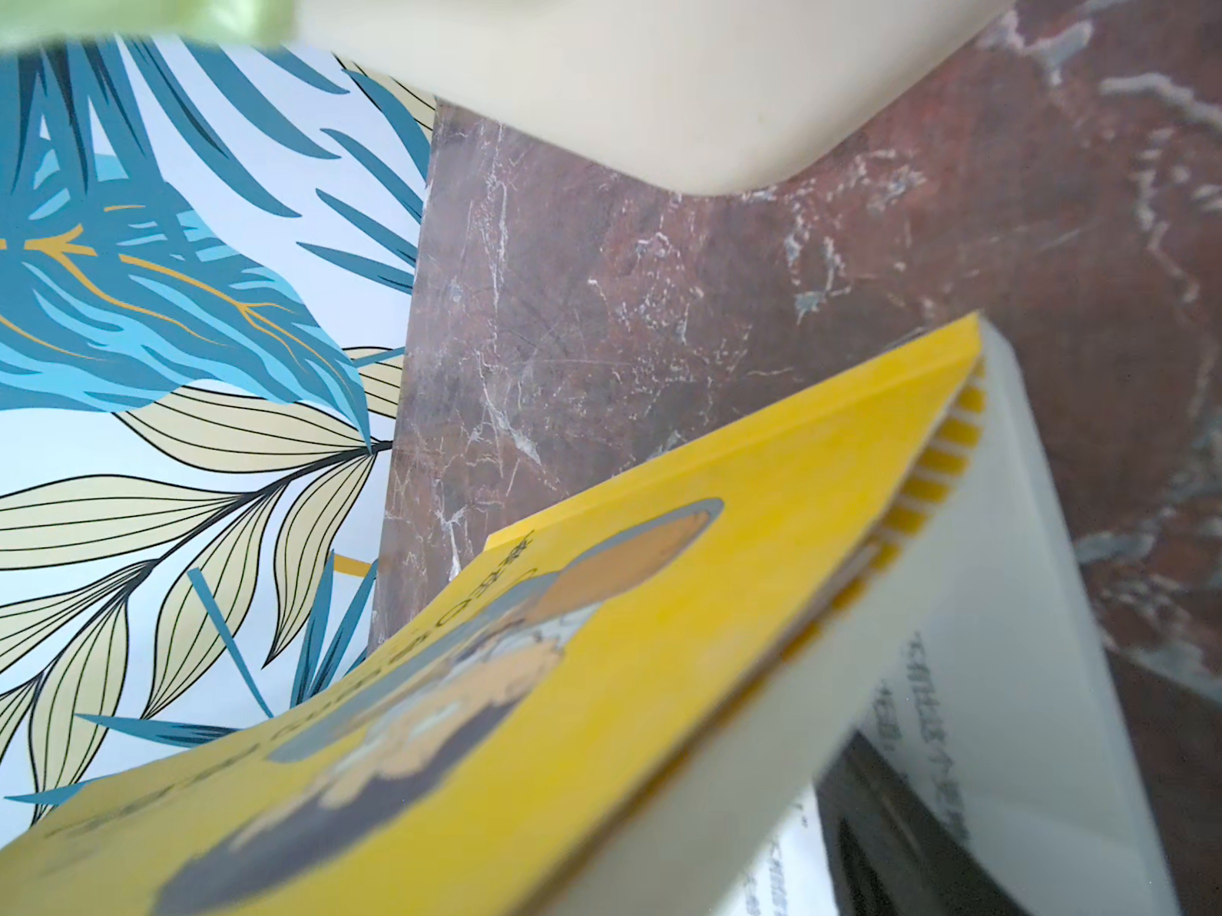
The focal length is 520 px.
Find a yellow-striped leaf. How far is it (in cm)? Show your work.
Position in the image: (73, 520)
Edge pixels: (73, 478), (84, 561)
Span in the image = √((84 − 73)² + (561 − 478)²) = 84 px
Real span ≈ 6.4 cm
Depth = focal length × real span ÷ span in the image = 520 × 6.4 ÷ 84 = 39.6 cm
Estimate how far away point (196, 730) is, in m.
0.496
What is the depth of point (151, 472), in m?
0.438
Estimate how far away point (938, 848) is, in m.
0.065
